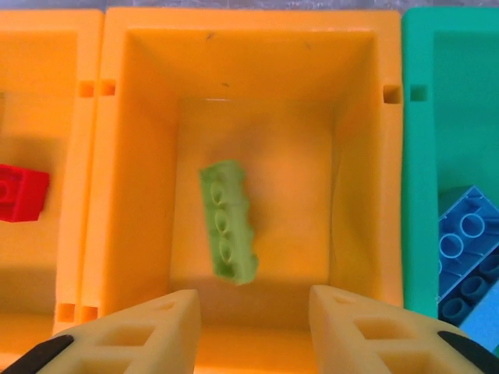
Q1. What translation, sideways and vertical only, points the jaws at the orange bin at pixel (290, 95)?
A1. 23 millimetres right, 44 millimetres up.

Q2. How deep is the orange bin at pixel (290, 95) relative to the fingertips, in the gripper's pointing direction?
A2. About 116 millimetres.

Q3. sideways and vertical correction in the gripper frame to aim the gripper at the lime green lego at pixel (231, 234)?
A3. 11 millimetres left, 21 millimetres down.

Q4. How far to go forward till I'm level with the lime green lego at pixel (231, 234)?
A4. About 69 millimetres.

